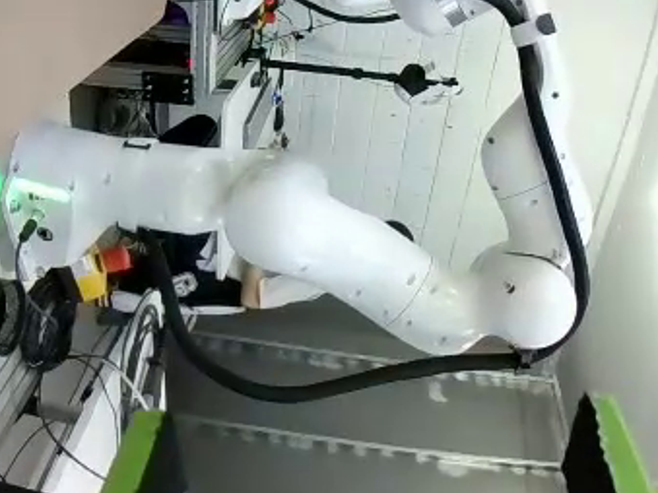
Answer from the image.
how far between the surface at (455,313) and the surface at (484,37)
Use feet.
8.0 feet

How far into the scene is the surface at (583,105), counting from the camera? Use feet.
10.3 feet

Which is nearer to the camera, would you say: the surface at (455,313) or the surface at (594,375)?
the surface at (455,313)

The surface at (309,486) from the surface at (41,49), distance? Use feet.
8.5 feet

